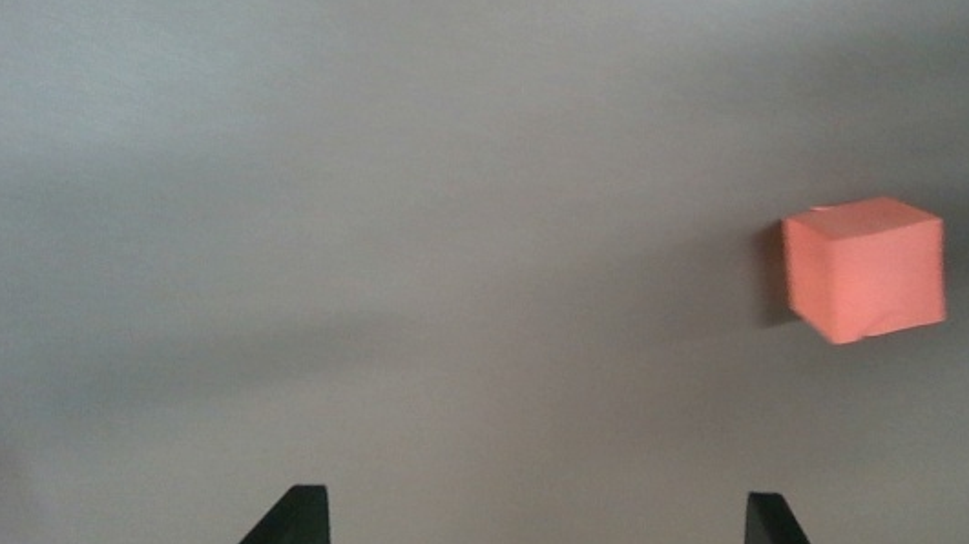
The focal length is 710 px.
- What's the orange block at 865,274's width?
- I'd put it at 3.2in.
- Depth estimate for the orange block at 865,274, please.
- Somewhere near 14.4in.
